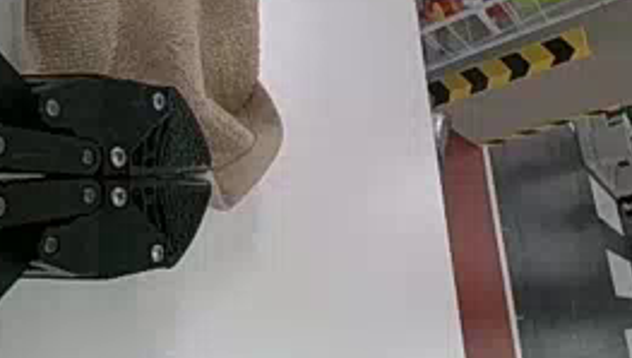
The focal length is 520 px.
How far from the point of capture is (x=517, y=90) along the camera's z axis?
7.745ft

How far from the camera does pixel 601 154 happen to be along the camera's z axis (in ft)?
20.84

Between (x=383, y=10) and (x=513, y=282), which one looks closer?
(x=383, y=10)

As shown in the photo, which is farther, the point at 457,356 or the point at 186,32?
the point at 457,356

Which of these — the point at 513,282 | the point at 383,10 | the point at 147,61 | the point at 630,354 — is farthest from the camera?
the point at 630,354

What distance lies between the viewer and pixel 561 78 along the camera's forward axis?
7.370 ft

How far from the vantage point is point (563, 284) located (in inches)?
154.21

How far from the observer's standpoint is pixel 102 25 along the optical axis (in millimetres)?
230

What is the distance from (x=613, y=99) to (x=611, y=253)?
4494 mm

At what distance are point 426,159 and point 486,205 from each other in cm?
261.3

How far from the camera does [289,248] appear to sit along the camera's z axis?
0.30 metres

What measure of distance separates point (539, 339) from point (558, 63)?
6.115ft

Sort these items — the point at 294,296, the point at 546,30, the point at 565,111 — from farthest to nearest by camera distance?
the point at 565,111 → the point at 546,30 → the point at 294,296

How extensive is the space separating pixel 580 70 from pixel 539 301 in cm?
175.2

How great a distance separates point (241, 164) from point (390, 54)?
0.24 metres

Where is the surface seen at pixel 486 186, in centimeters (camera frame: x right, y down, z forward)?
(101.5, 4.3, 300.0)

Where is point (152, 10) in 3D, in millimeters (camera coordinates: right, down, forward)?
(-75, -79, 254)

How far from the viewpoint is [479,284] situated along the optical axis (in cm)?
255.6

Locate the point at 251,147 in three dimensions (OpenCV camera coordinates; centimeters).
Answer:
(-3.4, -1.7, 28.6)

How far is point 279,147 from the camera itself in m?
0.30

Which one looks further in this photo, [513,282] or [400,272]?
[513,282]

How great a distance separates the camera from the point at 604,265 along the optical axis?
5.53 metres

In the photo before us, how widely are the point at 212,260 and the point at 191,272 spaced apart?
0.045 feet
